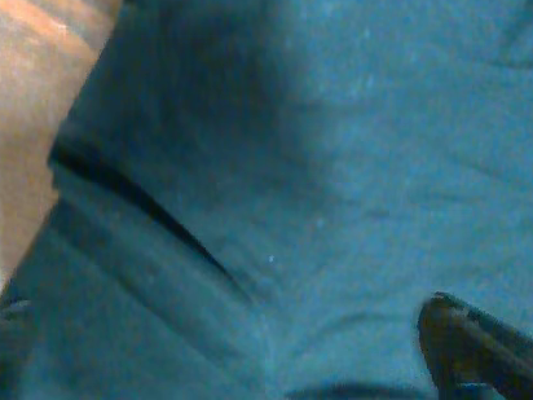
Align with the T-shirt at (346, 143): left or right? Right
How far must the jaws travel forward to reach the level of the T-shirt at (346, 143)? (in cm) Approx. 13.0 centimeters
